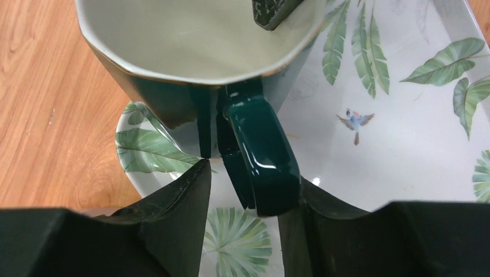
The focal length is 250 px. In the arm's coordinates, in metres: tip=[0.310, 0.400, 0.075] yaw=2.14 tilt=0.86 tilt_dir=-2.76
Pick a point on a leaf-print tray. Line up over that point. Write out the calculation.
Leaf-print tray: at (383, 115)
Going straight down, the gripper lands at: (232, 167)
Offset right in the picture ~ 0.140 m
Offset up in the picture ~ 0.033 m
Picture right, in the arm's axes = (cos(yaw), sin(yaw)) = (cos(2.14), sin(2.14)) = (-0.539, 0.842)
Picture up, in the arm's axes = (-sin(yaw), cos(yaw)) = (-0.842, -0.539)
Move = offset right * picture right + offset up * picture up = 0.140 * (-0.539, 0.842) + 0.033 * (-0.842, -0.539) = (-0.103, 0.100) m
New position = tip + move = (0.310, 0.400) + (-0.103, 0.100) = (0.207, 0.500) m
Distance to move = sqrt((-0.103)**2 + 0.100**2) = 0.144 m
Already lined up (within 0.02 m)? 0.144 >= 0.02, so no
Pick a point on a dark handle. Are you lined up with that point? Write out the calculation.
Dark handle: at (271, 164)
Going straight down, the gripper lands at: (232, 167)
Offset right in the picture ~ -0.001 m
Offset up in the picture ~ 0.012 m
Picture right, in the arm's axes = (cos(yaw), sin(yaw)) = (cos(2.14), sin(2.14)) = (-0.539, 0.842)
Picture up, in the arm's axes = (-sin(yaw), cos(yaw)) = (-0.842, -0.539)
Move = offset right * picture right + offset up * picture up = -0.001 * (-0.539, 0.842) + 0.012 * (-0.842, -0.539) = (-0.010, -0.007) m
New position = tip + move = (0.310, 0.400) + (-0.010, -0.007) = (0.300, 0.393) m
Distance to move = sqrt((-0.010)**2 + (-0.007)**2) = 0.012 m
Lined up (within 0.02 m)? 0.012 < 0.02, so yes
